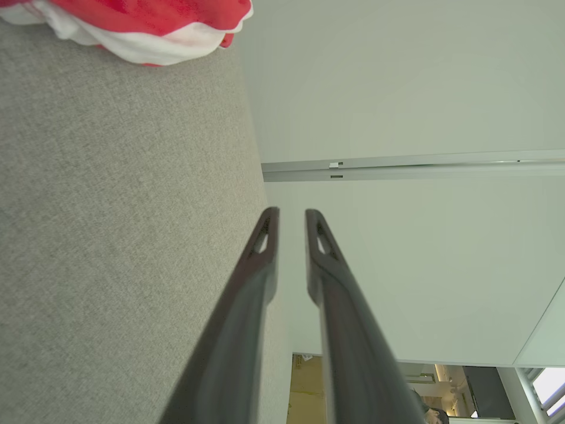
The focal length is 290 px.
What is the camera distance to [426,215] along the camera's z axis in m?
0.74

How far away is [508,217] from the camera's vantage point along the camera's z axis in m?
0.70

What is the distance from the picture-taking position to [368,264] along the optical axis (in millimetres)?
887

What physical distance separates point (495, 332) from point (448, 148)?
711mm

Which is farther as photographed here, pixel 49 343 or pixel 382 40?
pixel 382 40

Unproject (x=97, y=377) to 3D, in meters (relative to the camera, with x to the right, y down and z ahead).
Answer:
(-0.086, 0.077, 0.131)

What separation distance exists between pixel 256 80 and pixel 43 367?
1.926 ft

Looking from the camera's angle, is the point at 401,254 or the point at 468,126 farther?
the point at 401,254

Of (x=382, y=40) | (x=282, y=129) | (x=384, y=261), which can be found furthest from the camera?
(x=384, y=261)

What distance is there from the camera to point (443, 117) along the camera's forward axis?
59.6 cm

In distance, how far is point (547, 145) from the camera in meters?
0.59

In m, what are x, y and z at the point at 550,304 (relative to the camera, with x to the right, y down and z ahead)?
(0.796, 0.275, 0.824)

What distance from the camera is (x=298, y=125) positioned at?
2.148 ft

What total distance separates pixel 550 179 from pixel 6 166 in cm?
88.2

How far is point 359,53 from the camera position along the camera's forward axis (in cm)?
53.0

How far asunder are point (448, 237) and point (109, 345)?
828mm

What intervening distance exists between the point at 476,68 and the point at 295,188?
46.6 centimetres

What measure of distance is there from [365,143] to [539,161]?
14.95 inches

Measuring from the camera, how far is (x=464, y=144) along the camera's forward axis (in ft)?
2.06

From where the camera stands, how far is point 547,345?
92.7cm

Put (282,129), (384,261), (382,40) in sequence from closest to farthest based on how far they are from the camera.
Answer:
(382,40) → (282,129) → (384,261)

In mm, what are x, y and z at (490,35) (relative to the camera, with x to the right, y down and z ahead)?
(369, -314, 481)

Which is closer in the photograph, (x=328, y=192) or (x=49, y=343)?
(x=49, y=343)
